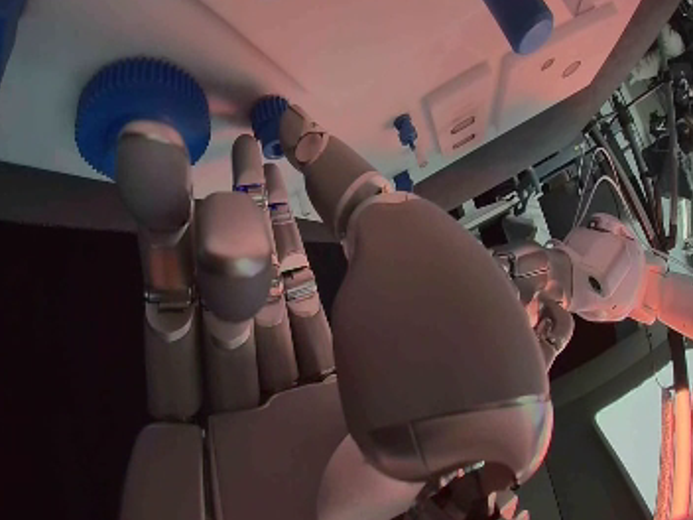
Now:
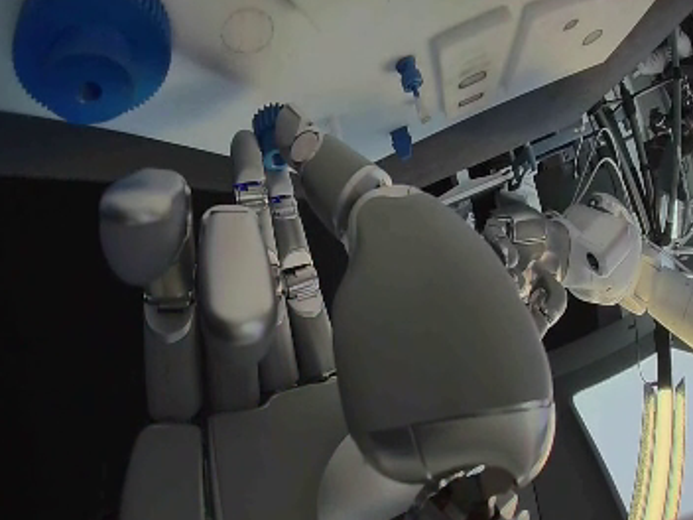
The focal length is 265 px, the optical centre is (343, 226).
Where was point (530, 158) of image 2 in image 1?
[534, 181]
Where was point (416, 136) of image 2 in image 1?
[417, 178]
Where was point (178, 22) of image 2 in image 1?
[213, 104]
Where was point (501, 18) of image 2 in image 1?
[482, 72]
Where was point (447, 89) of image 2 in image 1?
[441, 136]
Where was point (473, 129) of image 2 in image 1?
[471, 164]
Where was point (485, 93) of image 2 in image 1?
[476, 134]
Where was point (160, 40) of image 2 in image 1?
[201, 121]
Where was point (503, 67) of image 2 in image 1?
[490, 110]
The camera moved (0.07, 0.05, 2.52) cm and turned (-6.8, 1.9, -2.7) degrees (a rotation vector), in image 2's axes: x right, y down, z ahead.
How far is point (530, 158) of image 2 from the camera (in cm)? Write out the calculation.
Same point in image 1: (534, 181)
Lens distortion: too large to triangulate
Depth: about 117.2 cm
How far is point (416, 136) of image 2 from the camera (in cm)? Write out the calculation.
Same point in image 1: (417, 178)
Lens distortion: too large to triangulate
Depth: about 29.6 cm
